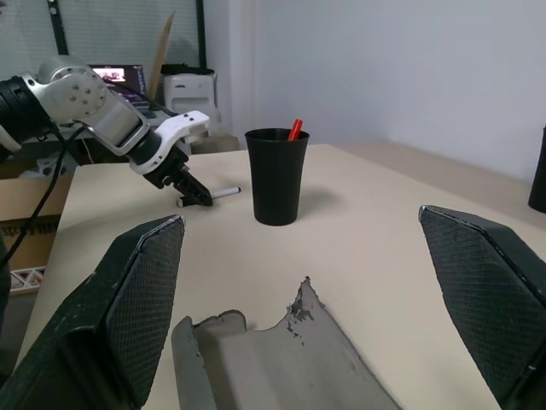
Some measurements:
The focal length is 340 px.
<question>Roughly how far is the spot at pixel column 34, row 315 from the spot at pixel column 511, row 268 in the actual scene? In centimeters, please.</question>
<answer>34.8 cm</answer>
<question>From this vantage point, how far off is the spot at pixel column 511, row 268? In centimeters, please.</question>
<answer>6.5 cm</answer>
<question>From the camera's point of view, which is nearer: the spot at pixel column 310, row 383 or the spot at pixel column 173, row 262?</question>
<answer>the spot at pixel column 173, row 262</answer>
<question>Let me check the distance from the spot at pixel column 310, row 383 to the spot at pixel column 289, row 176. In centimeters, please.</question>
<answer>26.0 cm</answer>
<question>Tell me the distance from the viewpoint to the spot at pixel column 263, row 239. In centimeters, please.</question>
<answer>41.8 cm</answer>
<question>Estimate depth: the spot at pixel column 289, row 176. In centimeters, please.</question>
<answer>43.3 cm</answer>
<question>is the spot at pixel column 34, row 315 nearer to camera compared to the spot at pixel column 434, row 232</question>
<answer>no</answer>
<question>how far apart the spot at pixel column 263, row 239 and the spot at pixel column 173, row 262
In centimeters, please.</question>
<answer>32.9 cm</answer>
